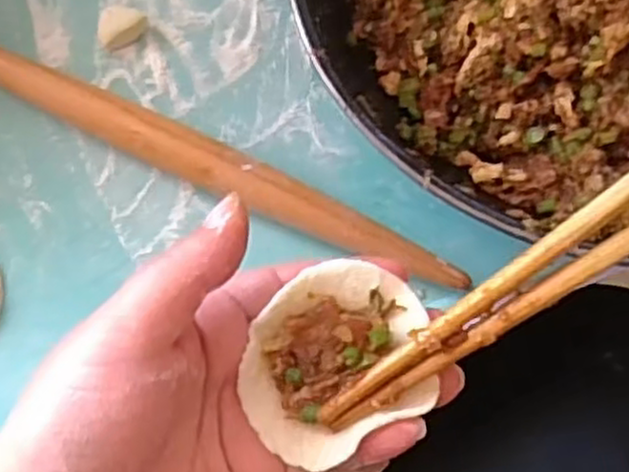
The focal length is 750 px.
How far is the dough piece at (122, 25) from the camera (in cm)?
41.9
